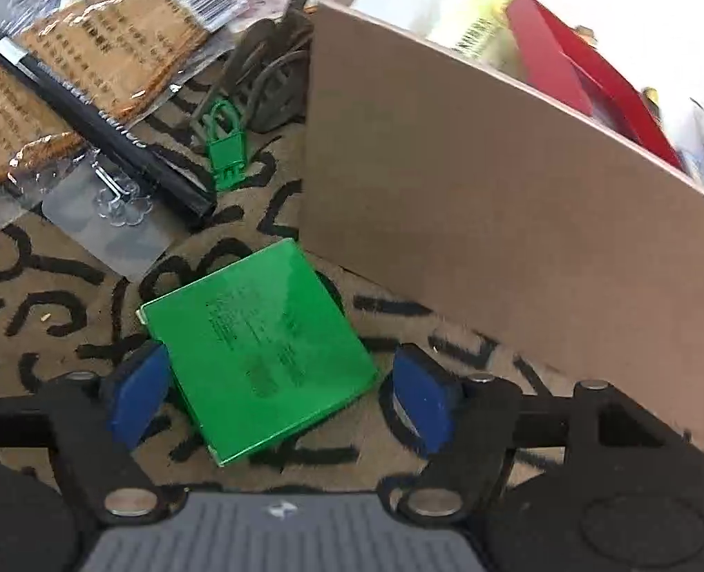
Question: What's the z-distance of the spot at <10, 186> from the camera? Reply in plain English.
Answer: Its depth is about 18.8 centimetres.

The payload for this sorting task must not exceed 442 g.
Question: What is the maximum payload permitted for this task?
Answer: The maximum permitted payload is 442 g.

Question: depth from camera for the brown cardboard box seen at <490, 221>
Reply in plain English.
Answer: Its depth is about 14.2 centimetres.

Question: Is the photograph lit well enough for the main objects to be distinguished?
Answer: Yes, the lighting is sufficient to distinguish the main objects clearly.

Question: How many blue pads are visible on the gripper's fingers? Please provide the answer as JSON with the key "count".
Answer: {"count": 2}

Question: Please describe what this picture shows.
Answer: The picture shows a gripper positioned around a green box on a brown and black patterned surface, with a larger brown box, a black pen and assorted packaged items nearby.

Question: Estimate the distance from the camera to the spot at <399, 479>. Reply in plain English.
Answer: Approximately 17.4 centimetres.

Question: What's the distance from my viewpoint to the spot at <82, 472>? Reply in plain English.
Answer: 6.0 centimetres from the camera.

